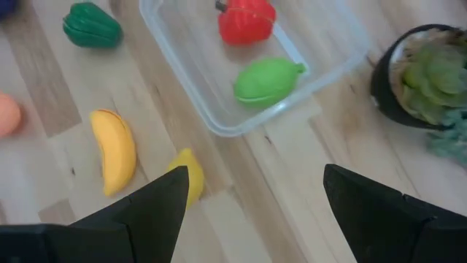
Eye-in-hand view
Relative to the end effector, the fruit near x=112, y=132 falls on the left.
The glossy red toy pepper near x=246, y=17 sits 0.19 m from the gripper's fingertips.
